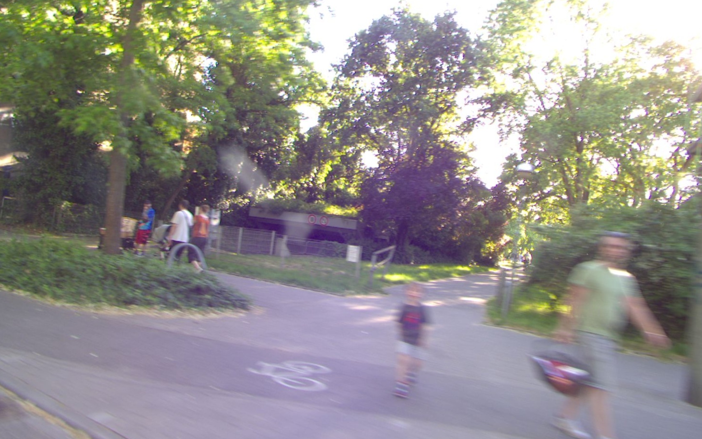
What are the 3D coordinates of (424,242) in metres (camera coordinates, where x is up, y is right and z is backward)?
(-1.66, 5.63, -35.99)

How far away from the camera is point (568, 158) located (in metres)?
27.0

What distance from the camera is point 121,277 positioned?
7971 mm

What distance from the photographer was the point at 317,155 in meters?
35.0

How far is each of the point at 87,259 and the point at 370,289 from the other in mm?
7018

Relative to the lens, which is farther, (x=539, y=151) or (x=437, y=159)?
(x=539, y=151)

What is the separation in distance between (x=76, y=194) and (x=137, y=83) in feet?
44.2

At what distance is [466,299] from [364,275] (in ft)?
10.7

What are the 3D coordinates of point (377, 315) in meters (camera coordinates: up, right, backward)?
(-1.84, 0.52, -9.30)

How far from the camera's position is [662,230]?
10.3 m

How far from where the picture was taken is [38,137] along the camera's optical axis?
57.3 ft

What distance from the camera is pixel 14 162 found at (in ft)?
74.5

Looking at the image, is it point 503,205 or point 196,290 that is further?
point 503,205

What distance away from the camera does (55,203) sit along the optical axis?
18.6 metres

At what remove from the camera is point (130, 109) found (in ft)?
27.7

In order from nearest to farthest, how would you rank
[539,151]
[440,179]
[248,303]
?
[248,303]
[440,179]
[539,151]

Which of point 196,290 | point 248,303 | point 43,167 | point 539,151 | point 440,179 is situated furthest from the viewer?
point 539,151

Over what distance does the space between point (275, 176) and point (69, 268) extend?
23376mm

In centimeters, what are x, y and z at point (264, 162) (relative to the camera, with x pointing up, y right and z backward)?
(346, -541, -3005)

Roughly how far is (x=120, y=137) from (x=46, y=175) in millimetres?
11668

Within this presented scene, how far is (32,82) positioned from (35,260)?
4486 millimetres

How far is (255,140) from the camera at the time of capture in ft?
96.3

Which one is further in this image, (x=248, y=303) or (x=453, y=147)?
(x=453, y=147)
